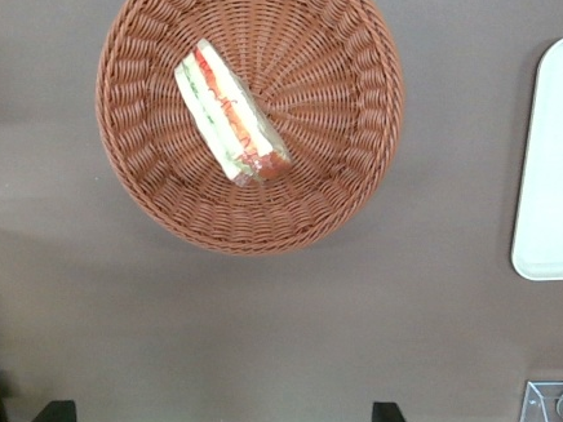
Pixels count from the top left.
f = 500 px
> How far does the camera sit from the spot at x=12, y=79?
Close to 20.8 in.
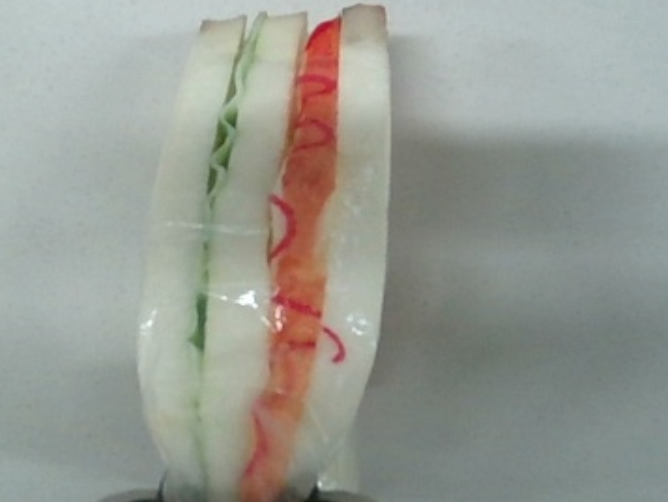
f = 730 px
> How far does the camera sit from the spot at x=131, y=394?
Close to 9.6 in.
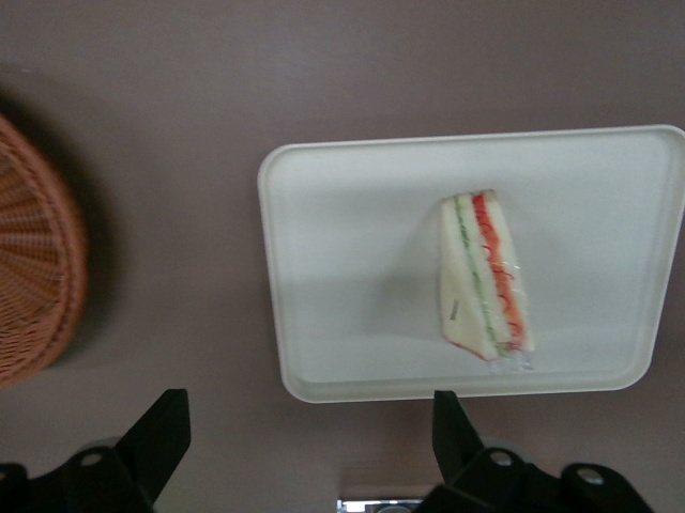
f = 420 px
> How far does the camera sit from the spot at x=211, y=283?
Close to 16.0 in.
